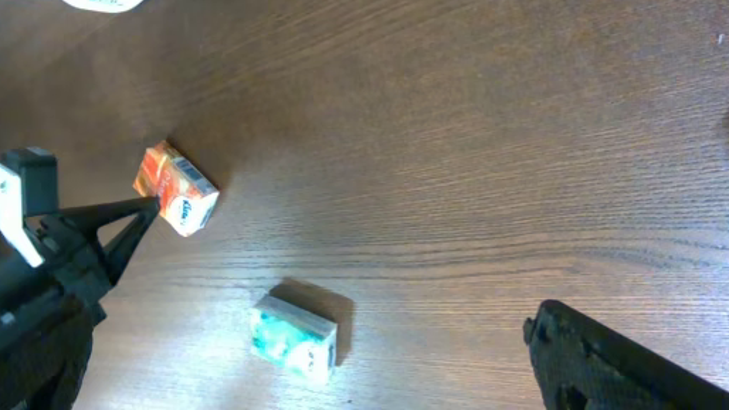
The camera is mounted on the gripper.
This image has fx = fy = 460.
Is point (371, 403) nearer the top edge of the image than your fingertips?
No.
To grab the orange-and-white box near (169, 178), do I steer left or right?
Left.
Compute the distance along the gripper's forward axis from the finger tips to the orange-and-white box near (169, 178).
287 mm.
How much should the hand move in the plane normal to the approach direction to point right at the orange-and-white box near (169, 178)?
125 mm left, 116 mm down.
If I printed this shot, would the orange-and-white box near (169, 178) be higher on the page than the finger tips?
Yes.
